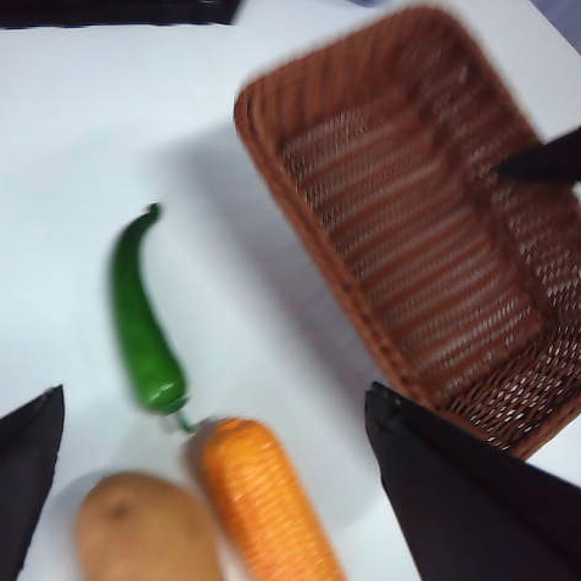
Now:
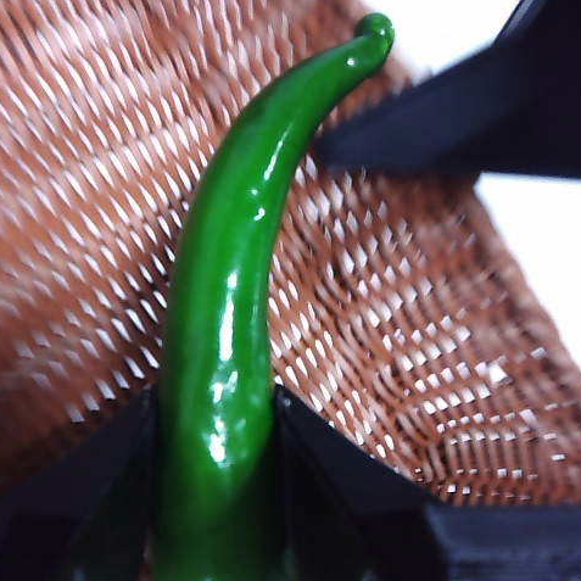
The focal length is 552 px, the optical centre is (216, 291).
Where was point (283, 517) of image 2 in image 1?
on the gripper
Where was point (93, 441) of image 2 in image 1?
on the gripper
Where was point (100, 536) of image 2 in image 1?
on the gripper
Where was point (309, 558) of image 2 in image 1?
on the gripper
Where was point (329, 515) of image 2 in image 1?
on the gripper
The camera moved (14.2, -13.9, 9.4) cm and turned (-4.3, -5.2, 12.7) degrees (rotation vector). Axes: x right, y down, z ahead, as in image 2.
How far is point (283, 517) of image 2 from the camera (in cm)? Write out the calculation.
Same point in image 1: it moves with the camera, so can't triangulate
Estimated depth ≈ 11.2 cm
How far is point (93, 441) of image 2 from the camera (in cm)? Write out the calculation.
Same point in image 1: it moves with the camera, so can't triangulate
Estimated depth ≈ 10.1 cm
